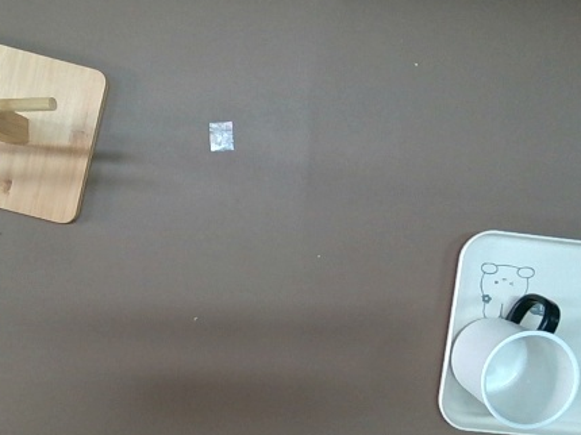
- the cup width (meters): 0.10
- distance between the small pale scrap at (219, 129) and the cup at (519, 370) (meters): 0.42
